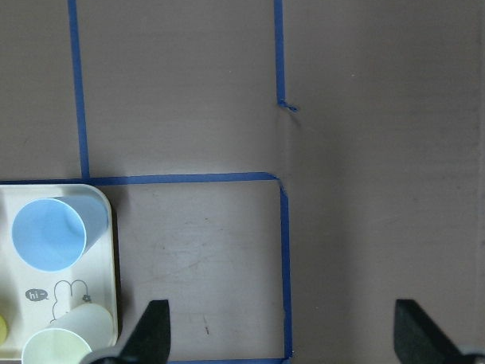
[request] Looking at the gripper, is the cup at 56,228 off to its left or its right?
[reply] Left
[request] Which way, and how far, should the hand shift sideways to be centered on the tray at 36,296? Roughly is fine.
[reply] 29cm left
[request] Moving forward 60cm along where it's aimed, does the hand stay short of the tray? Write 1 for yes and 0 for no.
[reply] 0
[request] After going 10cm forward, am I still short of the cup at 56,228? Write 1 for yes and 0 for no.
[reply] 1
